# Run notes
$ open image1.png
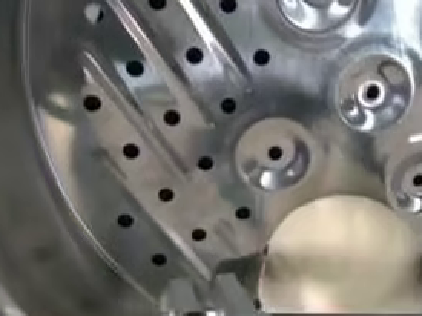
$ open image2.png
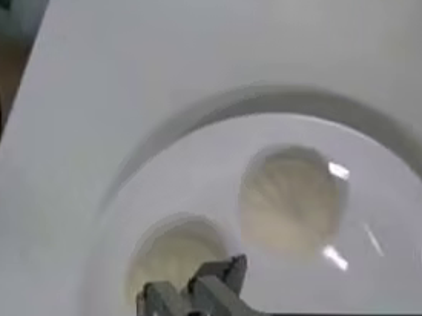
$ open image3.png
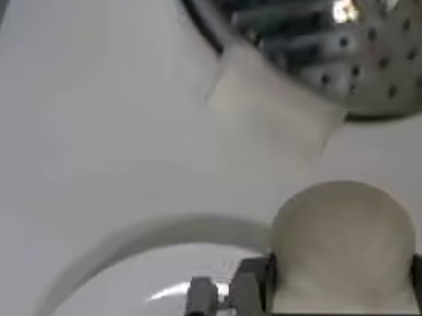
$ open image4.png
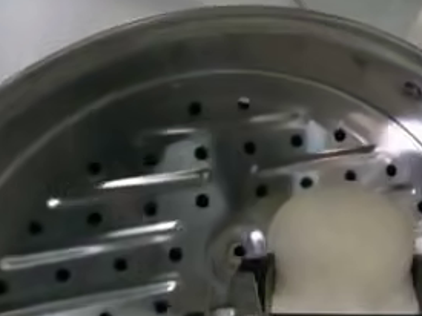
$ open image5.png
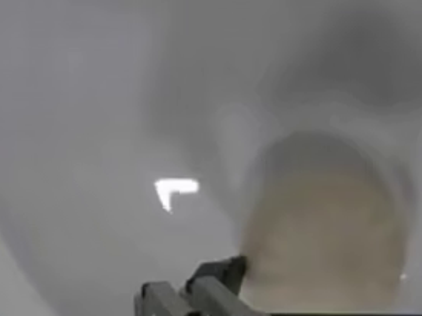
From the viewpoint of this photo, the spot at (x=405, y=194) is 9.6 inches away.
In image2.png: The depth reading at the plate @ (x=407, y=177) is 15.3 inches.
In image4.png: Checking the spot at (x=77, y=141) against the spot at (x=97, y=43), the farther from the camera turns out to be the spot at (x=77, y=141).
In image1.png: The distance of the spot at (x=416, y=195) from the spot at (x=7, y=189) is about 6.8 inches.
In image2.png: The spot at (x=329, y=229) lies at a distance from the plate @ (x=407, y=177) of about 3.1 inches.
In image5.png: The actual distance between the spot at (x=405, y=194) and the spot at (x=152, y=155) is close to 5.0 inches.
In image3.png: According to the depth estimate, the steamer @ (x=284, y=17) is 14.3 inches from the camera.
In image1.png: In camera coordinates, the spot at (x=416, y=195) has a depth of 9.1 inches.
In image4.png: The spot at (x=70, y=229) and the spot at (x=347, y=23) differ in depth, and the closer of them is the spot at (x=347, y=23).
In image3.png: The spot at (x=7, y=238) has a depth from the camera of 19.6 inches.
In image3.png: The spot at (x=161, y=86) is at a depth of 19.9 inches.
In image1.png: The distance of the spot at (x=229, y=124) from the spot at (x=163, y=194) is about 1.8 inches.
